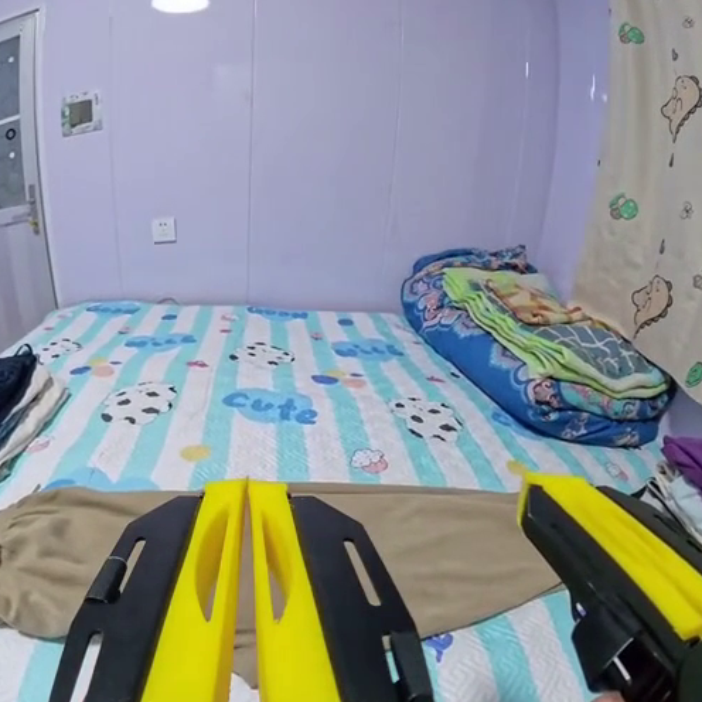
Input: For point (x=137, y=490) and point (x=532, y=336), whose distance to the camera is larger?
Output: Point (x=532, y=336).
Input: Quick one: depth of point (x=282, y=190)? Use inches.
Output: 66.4 inches.
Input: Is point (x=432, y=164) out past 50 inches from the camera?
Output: Yes.
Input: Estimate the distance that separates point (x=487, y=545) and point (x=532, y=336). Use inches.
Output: 29.6 inches.
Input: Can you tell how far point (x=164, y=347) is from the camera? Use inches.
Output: 49.1 inches.
